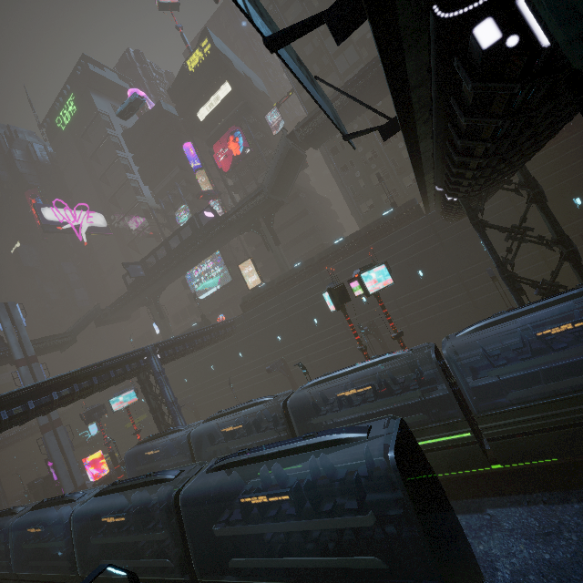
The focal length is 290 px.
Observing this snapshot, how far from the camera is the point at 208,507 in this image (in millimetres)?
9773

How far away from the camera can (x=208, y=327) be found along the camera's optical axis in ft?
116

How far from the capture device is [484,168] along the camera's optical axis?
8.94 meters

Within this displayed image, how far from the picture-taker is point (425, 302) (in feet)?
91.8

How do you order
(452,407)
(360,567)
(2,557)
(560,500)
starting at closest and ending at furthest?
1. (360,567)
2. (560,500)
3. (452,407)
4. (2,557)

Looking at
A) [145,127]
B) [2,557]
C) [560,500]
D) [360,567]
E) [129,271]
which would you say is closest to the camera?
[360,567]

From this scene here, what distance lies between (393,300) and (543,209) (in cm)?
1668

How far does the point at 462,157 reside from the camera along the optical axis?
801cm

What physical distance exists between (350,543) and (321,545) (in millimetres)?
1088

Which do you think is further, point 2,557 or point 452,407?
point 2,557

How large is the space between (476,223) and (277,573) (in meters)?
16.5

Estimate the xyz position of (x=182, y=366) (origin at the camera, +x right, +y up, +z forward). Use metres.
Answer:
(-16.43, -11.34, 44.00)

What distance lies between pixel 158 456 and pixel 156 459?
26cm

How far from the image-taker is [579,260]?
42.1ft

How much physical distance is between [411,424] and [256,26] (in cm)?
1596

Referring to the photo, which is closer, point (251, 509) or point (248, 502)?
point (248, 502)

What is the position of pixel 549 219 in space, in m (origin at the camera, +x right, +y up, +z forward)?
(11.74, 3.29, 13.25)

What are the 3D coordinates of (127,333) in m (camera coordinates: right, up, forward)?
(-44.00, -11.33, 78.00)

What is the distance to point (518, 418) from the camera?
10.8m

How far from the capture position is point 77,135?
72.1m

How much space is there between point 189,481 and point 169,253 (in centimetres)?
3721

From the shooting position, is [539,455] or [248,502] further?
[539,455]

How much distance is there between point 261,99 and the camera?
55.3m
